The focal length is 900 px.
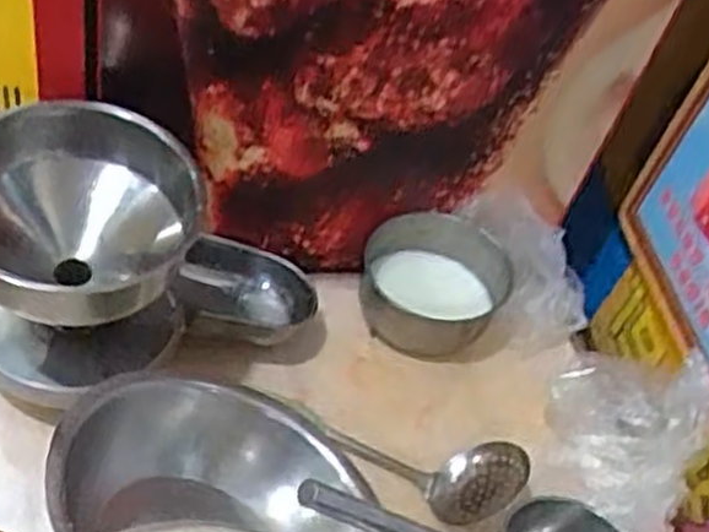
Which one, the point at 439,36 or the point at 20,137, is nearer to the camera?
the point at 20,137

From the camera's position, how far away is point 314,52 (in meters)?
0.968

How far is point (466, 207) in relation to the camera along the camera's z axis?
1145 mm

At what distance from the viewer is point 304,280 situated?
43.55 inches

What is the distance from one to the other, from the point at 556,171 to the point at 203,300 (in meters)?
0.440

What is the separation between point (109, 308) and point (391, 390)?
1.273 ft

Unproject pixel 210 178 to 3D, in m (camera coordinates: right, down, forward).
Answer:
(-0.171, -0.102, 1.070)

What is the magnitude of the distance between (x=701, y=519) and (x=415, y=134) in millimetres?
528

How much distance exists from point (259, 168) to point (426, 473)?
39.6cm

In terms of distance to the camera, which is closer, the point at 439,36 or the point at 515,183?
the point at 439,36

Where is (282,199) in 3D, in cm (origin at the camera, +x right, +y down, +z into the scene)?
(-8.8, -7.7, 109.4)

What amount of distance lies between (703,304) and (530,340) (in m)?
0.185

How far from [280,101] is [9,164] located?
30.3 cm

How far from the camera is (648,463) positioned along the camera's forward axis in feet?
3.402

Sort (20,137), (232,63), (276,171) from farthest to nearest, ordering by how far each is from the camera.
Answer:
(276,171) → (232,63) → (20,137)

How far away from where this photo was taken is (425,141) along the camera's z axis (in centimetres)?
108.7

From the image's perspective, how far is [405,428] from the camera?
1.043 metres

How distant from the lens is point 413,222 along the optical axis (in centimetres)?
114.7

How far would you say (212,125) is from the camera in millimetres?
1029

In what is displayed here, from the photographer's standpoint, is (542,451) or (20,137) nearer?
(20,137)

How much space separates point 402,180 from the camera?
1.112 m

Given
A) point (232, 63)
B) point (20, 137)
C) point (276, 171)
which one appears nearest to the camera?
point (20, 137)

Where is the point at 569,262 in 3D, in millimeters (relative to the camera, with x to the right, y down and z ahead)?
(253, 3, 1202)
